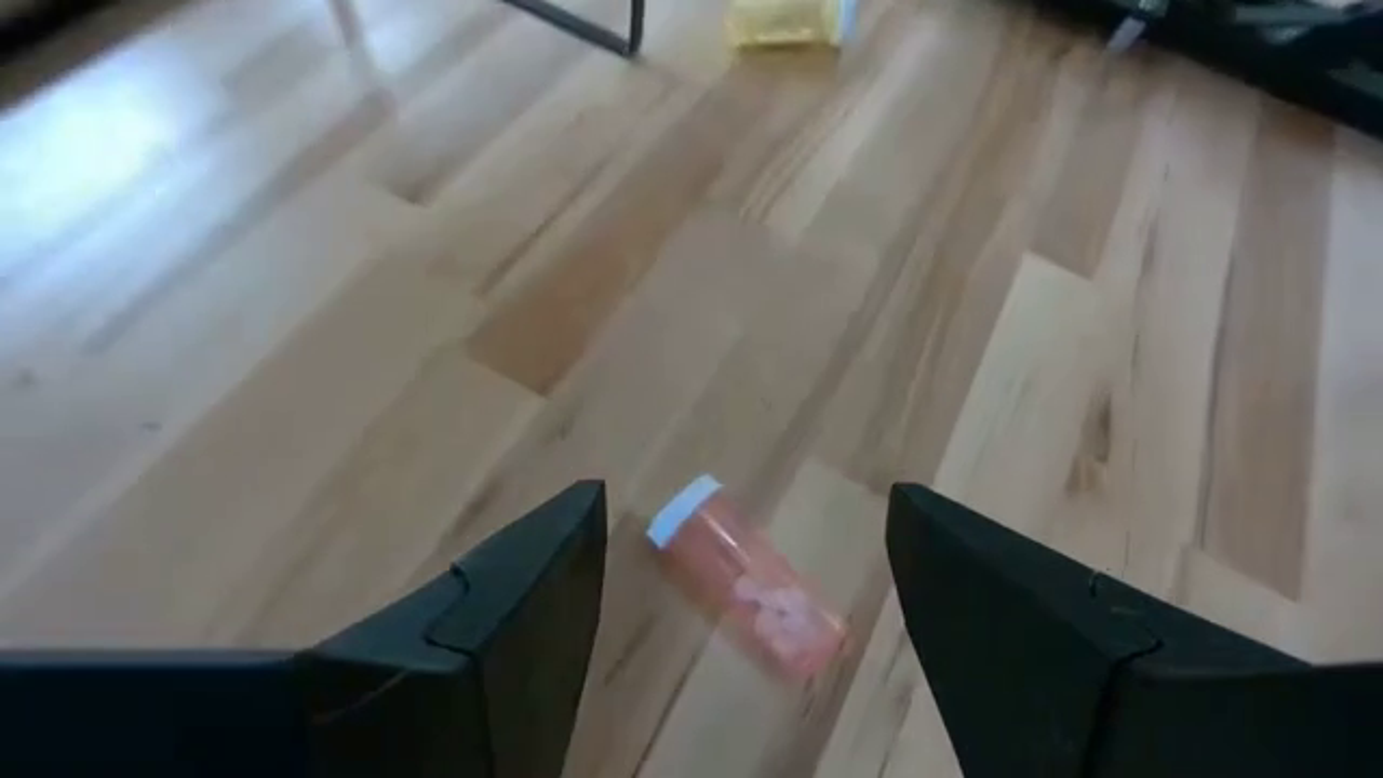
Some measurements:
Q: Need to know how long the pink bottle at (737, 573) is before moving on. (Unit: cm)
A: Roughly 6.8cm at its longest.
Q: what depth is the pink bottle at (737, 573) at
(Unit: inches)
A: The camera is 8.6in from the pink bottle at (737, 573).
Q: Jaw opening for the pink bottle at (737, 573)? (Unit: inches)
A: Looks like 1.1in.
